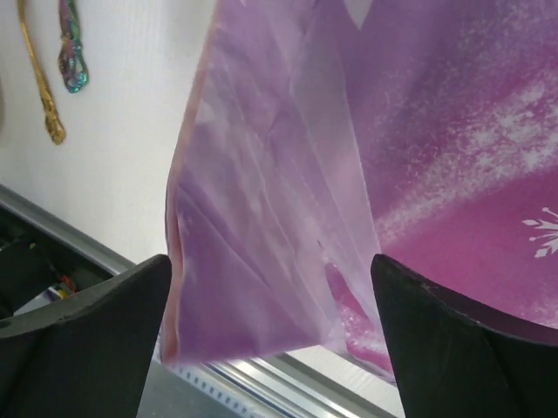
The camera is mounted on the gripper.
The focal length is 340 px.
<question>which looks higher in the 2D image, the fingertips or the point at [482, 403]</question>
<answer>the fingertips</answer>
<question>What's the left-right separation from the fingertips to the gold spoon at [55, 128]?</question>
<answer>7.1 in left</answer>
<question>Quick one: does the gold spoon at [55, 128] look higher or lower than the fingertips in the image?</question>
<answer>higher</answer>
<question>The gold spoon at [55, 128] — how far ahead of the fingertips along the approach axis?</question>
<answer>6.0 in</answer>
